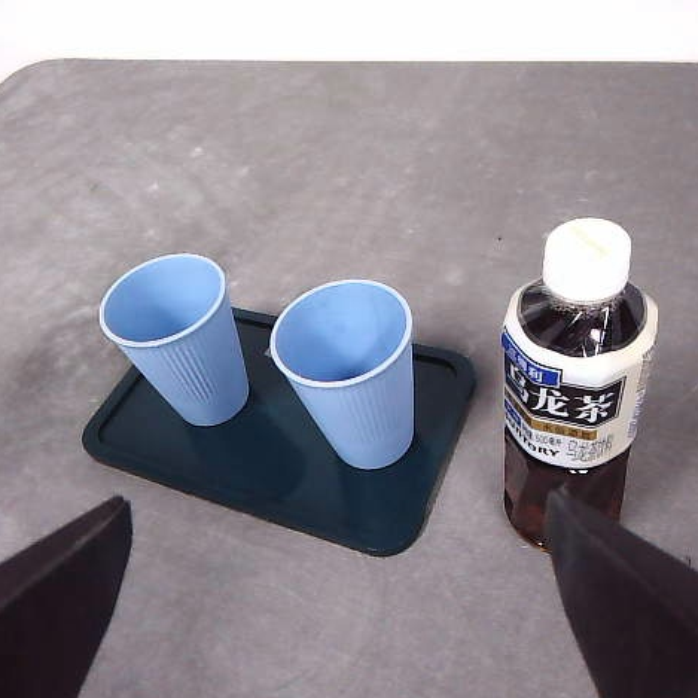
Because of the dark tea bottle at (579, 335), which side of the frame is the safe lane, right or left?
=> left
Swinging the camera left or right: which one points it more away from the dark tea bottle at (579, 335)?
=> left
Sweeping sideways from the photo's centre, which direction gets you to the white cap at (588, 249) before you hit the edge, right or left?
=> right
